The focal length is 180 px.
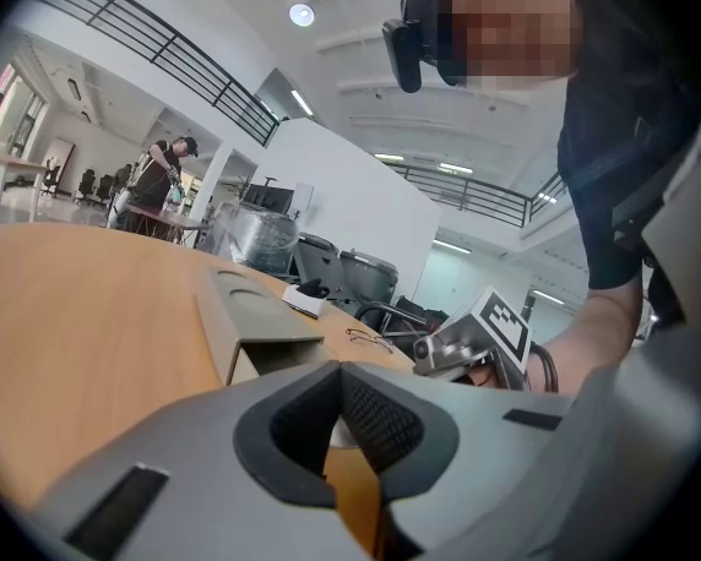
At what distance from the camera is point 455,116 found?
399.2 cm

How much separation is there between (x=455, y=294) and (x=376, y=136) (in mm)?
6570

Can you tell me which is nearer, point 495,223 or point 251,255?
point 251,255

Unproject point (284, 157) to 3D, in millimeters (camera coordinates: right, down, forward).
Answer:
(-1594, -3025, 3806)

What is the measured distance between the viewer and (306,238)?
2288 millimetres

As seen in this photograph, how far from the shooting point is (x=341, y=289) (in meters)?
1.406

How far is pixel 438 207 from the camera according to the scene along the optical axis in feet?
9.222

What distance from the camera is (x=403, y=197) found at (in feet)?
9.633

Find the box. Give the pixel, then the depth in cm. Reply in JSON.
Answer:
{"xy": [249, 319], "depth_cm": 23.9}

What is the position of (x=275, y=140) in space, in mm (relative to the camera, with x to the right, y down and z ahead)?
(-2036, -3833, 3999)

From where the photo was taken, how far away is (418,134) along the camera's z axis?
5251 mm

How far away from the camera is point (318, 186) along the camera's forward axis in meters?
3.425

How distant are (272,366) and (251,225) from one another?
4.801 feet

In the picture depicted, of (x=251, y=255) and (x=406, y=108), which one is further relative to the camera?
(x=406, y=108)

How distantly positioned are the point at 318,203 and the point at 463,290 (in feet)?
15.353

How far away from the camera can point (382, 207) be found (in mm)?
3022

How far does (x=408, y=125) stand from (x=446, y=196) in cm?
332.2

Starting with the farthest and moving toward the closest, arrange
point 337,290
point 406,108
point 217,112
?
point 406,108 → point 217,112 → point 337,290
